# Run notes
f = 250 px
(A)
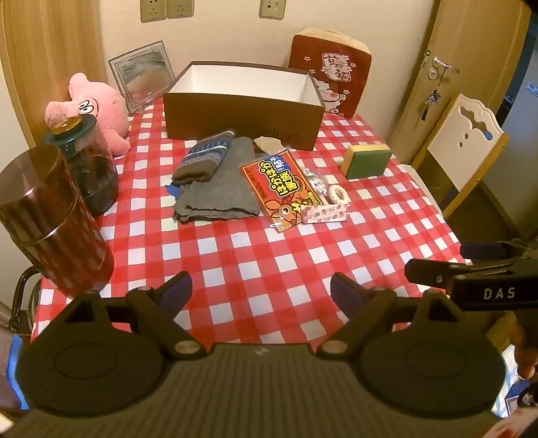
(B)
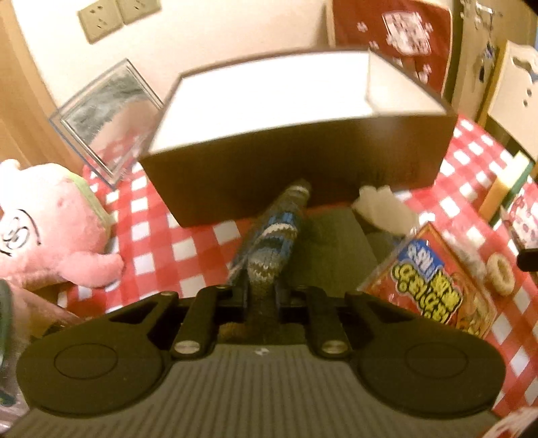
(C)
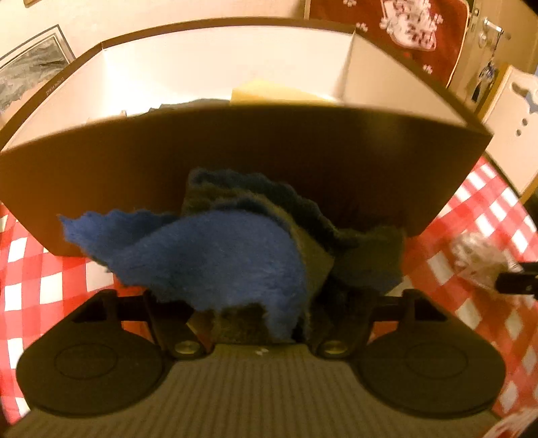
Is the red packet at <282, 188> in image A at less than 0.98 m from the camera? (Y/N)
Y
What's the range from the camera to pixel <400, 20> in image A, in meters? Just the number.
0.692
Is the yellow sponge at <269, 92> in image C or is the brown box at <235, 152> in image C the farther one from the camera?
yellow sponge
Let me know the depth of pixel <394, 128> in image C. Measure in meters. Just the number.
0.102
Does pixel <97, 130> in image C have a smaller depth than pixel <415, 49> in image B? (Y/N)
Y
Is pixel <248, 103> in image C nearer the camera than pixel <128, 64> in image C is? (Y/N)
Y
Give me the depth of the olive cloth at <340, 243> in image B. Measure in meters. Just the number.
0.219
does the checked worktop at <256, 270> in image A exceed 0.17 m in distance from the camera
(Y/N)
Y
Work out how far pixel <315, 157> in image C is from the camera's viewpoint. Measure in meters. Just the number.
0.115
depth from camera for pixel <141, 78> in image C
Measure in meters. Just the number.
0.282
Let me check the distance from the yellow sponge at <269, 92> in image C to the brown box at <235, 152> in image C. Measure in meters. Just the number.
0.163
